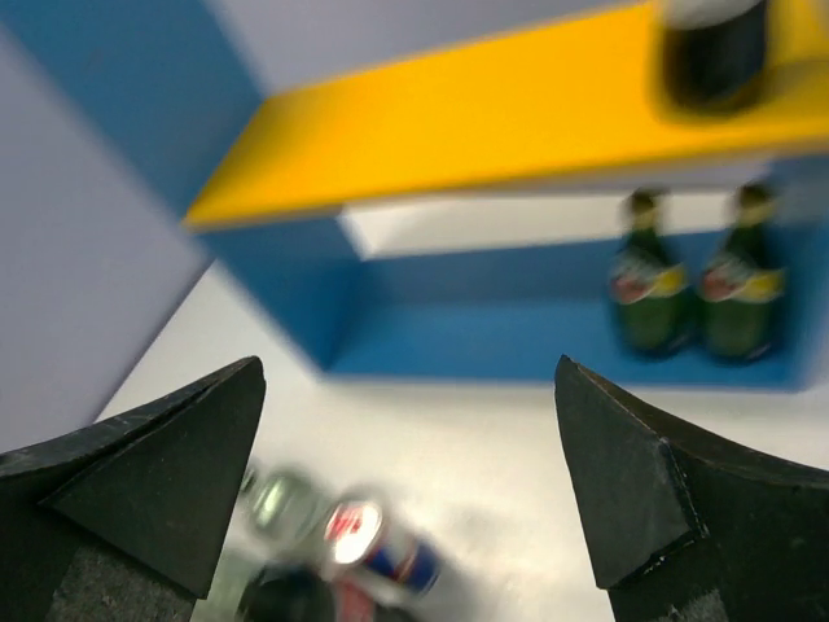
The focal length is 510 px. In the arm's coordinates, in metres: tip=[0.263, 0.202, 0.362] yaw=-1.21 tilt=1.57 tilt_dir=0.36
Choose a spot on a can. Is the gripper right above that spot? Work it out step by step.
Can: pixel (364, 537)
Going straight down, the gripper lands at: (575, 599)
Offset right in the image ≈ -0.125 m
Offset up in the image ≈ 0.024 m
Image right, in the arm's axes = (cos(yaw), sin(yaw)) = (cos(-1.21), sin(-1.21)) = (0.353, -0.936)
Image up, in the arm's axes = (-sin(yaw), cos(yaw)) = (0.936, 0.353)
Move = offset right × image right + offset up × image up = -0.125 × (0.353, -0.936) + 0.024 × (0.936, 0.353) = (-0.022, 0.125) m
Target = tip + move = (0.263, 0.202) + (-0.022, 0.125) = (0.241, 0.327) m
Length of the move = √((-0.022)² + 0.125²) = 0.127 m
Lined up (within 0.02 m)? 0.127 ≥ 0.02, so no
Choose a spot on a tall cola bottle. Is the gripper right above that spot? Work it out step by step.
Tall cola bottle: pixel (715, 39)
Going straight down, the gripper lands at: (575, 599)
Offset right in the image ≈ 0.150 m
Offset up in the image ≈ 0.197 m
Image right, in the arm's axes = (cos(yaw), sin(yaw)) = (cos(-1.21), sin(-1.21)) = (0.353, -0.936)
Image up, in the arm's axes = (-sin(yaw), cos(yaw)) = (0.936, 0.353)
Move = offset right × image right + offset up × image up = 0.150 × (0.353, -0.936) + 0.197 × (0.936, 0.353) = (0.237, -0.071) m
Target = tip + move = (0.263, 0.202) + (0.237, -0.071) = (0.500, 0.131) m
Length of the move = √(0.237² + (-0.071)²) = 0.247 m
Lined up (within 0.02 m)? 0.247 ≥ 0.02, so no
